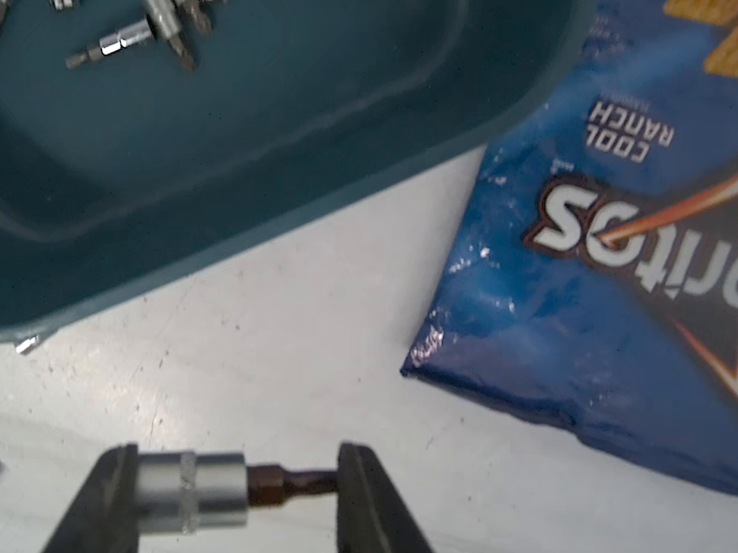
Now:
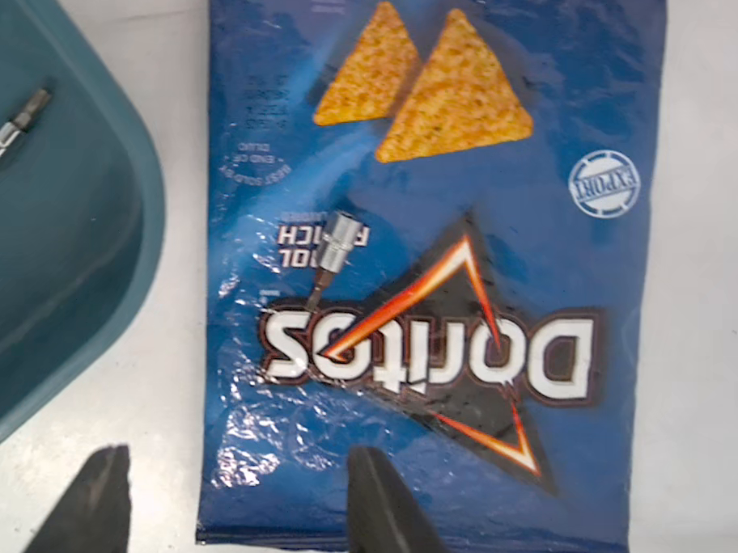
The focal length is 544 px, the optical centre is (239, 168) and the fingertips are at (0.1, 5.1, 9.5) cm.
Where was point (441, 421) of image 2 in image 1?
[677, 330]
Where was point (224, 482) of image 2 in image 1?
[450, 329]
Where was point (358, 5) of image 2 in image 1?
out of view
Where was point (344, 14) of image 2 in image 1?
out of view
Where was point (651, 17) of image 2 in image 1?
out of view
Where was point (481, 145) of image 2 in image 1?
out of view
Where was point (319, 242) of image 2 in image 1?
[628, 130]
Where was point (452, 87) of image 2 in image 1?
out of view
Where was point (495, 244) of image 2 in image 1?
out of view
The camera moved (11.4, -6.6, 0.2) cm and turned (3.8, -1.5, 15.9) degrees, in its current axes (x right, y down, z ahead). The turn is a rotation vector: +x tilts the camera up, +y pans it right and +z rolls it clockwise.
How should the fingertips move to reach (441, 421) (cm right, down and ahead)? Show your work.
Match in image 1: (677, 330)
Lens distortion: small
Corrected for the turn = (677, 330) rotated by (-3.8, 1.5, -15.9) degrees = (742, 239)
Shift in x = 742 - 441 = 301 px
Pixels from centre = 742 - 239 = 503 px
Depth = (focal length * move right - pixels from centre * move ahead) / shift = (544 * 11.4 - 503 * 0.2) / 301 = (6201.6 - 100.6) / 301 = 6101 / 301 = 20.3 cm
Right of the camera ~ 7.5 cm
Down from the camera ~ 8.8 cm
From the fingertips = (right, down, depth) - fingertips = (7.5, 8.8, 20.3) - (0.1, 5.1, 9.5) = (7.4, 3.7, 10.8) cm
Would closing now pinch that exact spot? no
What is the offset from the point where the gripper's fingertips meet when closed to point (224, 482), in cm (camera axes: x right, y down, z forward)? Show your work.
Match in image 1: (450, 329)
Lens distortion: small
Corrected for the turn = (450, 329) rotated by (-3.8, 1.5, -15.9) degrees = (513, 302)
Shift in x = 513 - 224 = 289 px
Pixels from centre = 513 - 239 = 274 px
Depth = (focal length * move right - pixels from centre * move ahead) / shift = (544 * 11.4 - 274 * 0.2) / 289 = (6201.6 - 54.8) / 289 = 6146.8 / 289 = 21.3 cm
Right of the camera ~ -0.6 cm
Down from the camera ~ 11.5 cm
From the fingertips = (right, down, depth) - fingertips = (-0.6, 11.5, 21.3) - (0.1, 5.1, 9.5) = (-0.7, 6.4, 11.8) cm
Would closing now pinch that exact spot? no
